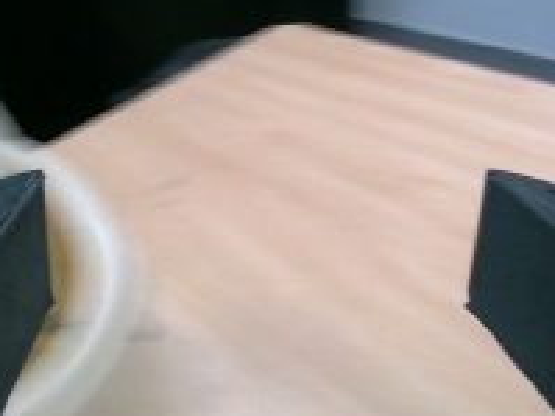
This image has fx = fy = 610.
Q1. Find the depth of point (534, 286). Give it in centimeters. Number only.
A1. 9.0

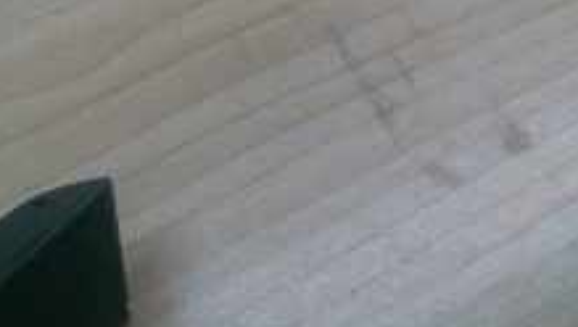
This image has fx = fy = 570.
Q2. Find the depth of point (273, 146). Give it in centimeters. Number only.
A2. 11.9

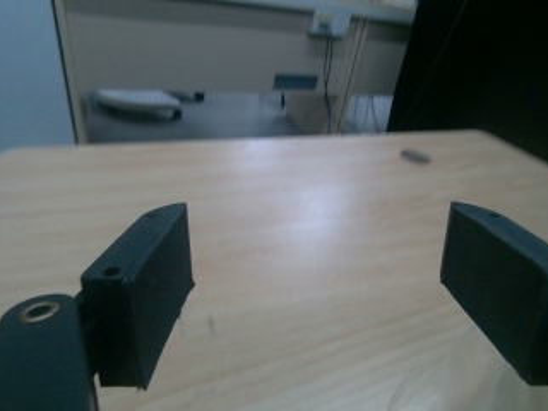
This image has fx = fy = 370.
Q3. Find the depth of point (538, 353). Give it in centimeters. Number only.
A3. 7.0

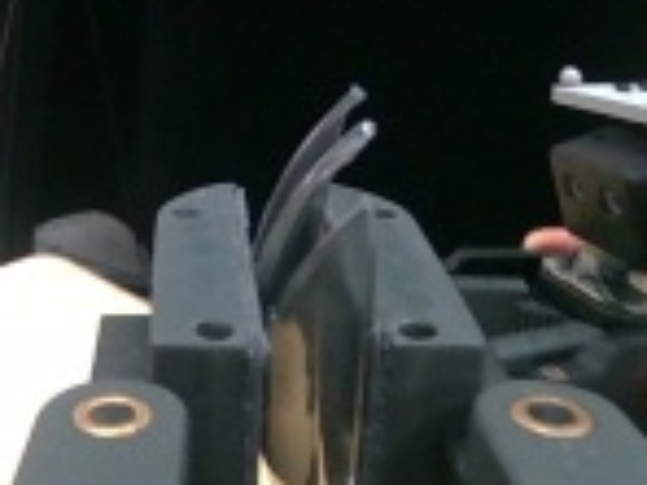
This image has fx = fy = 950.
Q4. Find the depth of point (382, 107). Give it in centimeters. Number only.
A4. 139.0

